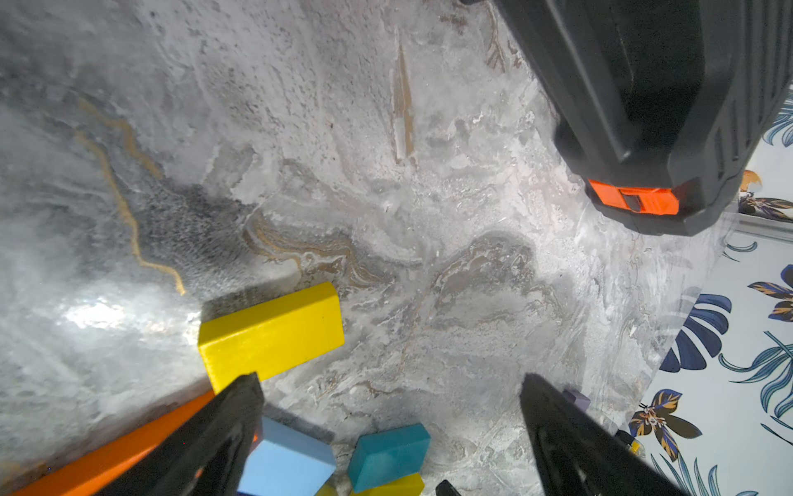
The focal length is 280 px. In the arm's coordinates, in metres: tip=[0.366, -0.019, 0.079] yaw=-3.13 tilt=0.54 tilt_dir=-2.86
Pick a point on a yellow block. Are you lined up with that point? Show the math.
Yellow block: pixel (271, 336)
Going straight down, the gripper lands at: (337, 312)
Gap right in the image ≈ -0.031 m
Gap up in the image ≈ -0.002 m
Image right, in the arm's axes = (cos(yaw), sin(yaw)) = (cos(-3.13), sin(-3.13)) = (-1.000, -0.012)
Image up, in the arm's axes = (-sin(yaw), cos(yaw)) = (0.012, -1.000)
Move = gap right · image right + gap up · image up = -0.031 · (-1.000, -0.012) + (-0.002) · (0.012, -1.000) = (0.031, 0.002) m
New position = tip + move = (0.366, -0.019) + (0.031, 0.002) = (0.397, -0.017) m
Distance to move = √(0.031² + 0.002²) = 0.031 m
Lined up (within 0.02 m)? 0.031 ≥ 0.02, so no
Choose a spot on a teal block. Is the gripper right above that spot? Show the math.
Teal block: pixel (389, 453)
Going straight down, the gripper lands at: (337, 312)
Gap right in the image ≈ 0.032 m
Gap up in the image ≈ -0.120 m
Image right, in the arm's axes = (cos(yaw), sin(yaw)) = (cos(-3.13), sin(-3.13)) = (-1.000, -0.012)
Image up, in the arm's axes = (-sin(yaw), cos(yaw)) = (0.012, -1.000)
Move = gap right · image right + gap up · image up = 0.032 · (-1.000, -0.012) + (-0.120) · (0.012, -1.000) = (-0.033, 0.120) m
New position = tip + move = (0.366, -0.019) + (-0.033, 0.120) = (0.333, 0.101) m
Distance to move = √((-0.033)² + 0.120²) = 0.124 m
Lined up (within 0.02 m)? 0.124 ≥ 0.02, so no
